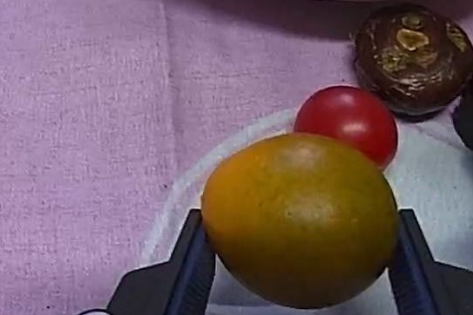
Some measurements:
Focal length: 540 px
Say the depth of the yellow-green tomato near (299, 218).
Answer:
Depth: 9.8 cm.
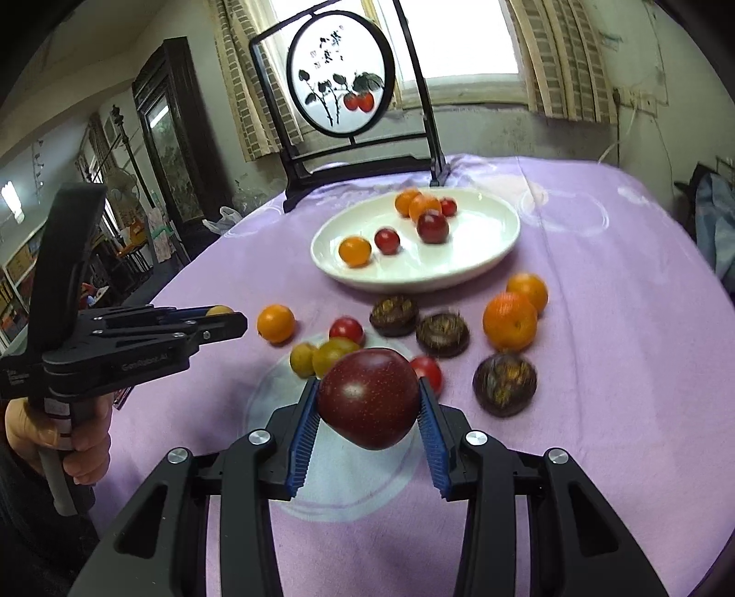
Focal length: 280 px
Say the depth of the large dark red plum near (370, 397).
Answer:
Depth: 9.6 cm.
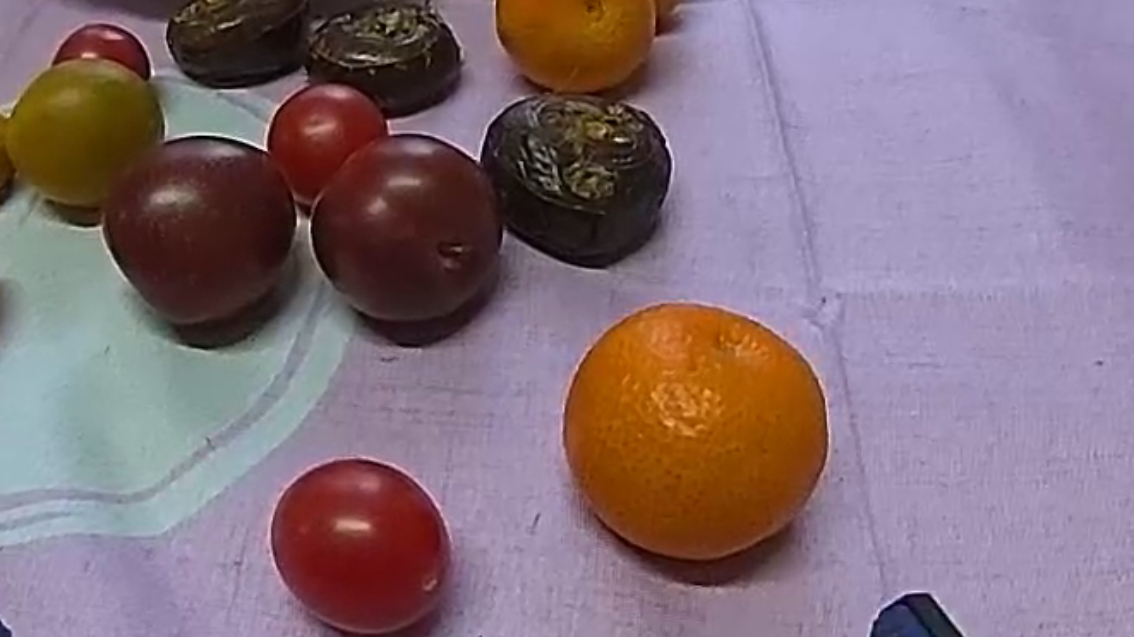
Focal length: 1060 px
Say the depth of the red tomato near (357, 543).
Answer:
Depth: 16.5 cm.
